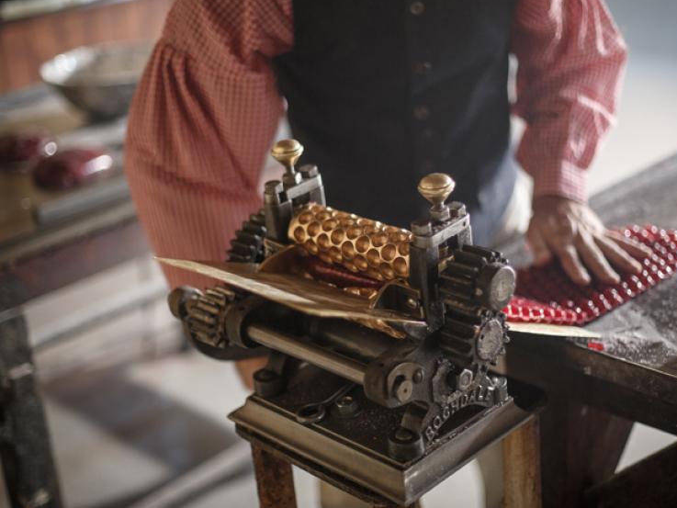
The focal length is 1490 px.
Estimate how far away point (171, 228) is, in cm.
227.0
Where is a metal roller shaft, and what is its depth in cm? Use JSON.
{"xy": [309, 353], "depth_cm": 177.4}
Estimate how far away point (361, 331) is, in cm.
178.7
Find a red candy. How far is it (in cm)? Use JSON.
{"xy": [595, 297], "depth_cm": 207.2}
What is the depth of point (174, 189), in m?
2.248
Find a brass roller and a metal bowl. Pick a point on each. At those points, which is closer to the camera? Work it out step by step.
Brass roller: at (352, 242), depth: about 178.3 cm
Metal bowl: at (98, 76), depth: about 344.0 cm
Compare the depths: 178.3 < 344.0
Closer to the camera: brass roller
